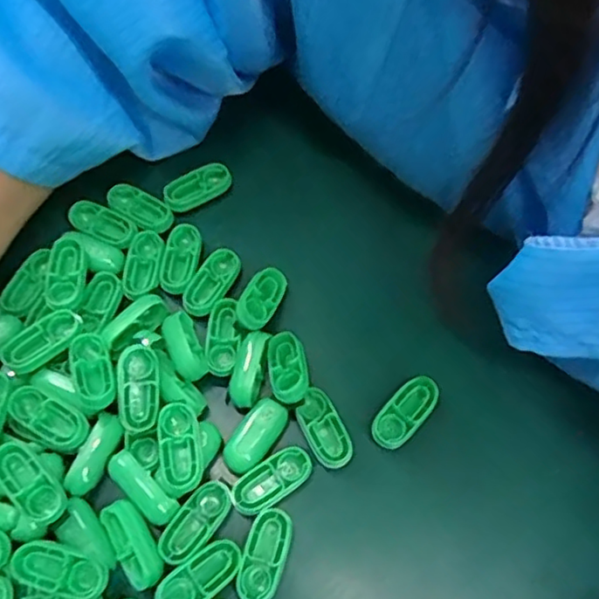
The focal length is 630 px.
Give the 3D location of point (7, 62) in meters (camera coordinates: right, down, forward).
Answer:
(-0.115, -0.093, 0.247)

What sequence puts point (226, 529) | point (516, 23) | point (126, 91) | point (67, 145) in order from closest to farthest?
1. point (516, 23)
2. point (226, 529)
3. point (67, 145)
4. point (126, 91)

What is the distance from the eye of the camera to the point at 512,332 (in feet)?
0.808

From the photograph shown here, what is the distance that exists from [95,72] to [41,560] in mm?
205

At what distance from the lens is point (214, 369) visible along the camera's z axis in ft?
0.878

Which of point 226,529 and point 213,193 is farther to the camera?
point 213,193

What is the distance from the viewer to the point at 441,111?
0.796 feet

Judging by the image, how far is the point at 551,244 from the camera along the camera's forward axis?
212 mm

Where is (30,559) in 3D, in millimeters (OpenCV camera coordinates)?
(-96, 93, 225)

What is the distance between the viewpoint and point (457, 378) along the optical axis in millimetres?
277

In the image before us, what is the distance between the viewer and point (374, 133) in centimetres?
28.7

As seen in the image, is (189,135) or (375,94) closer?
(375,94)

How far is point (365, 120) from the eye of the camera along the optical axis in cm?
28.4

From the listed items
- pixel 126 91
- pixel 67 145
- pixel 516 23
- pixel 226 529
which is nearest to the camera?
pixel 516 23

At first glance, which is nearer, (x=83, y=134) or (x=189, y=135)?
(x=83, y=134)

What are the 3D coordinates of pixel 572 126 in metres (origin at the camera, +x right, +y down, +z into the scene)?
(0.093, -0.059, 0.213)

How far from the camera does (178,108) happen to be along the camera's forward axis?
29.9 cm

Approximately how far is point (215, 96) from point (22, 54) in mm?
90

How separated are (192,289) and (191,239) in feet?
0.095

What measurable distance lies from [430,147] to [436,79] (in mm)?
36

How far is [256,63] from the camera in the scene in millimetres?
293

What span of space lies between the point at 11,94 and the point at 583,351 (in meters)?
0.241

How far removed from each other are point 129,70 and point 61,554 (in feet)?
0.621
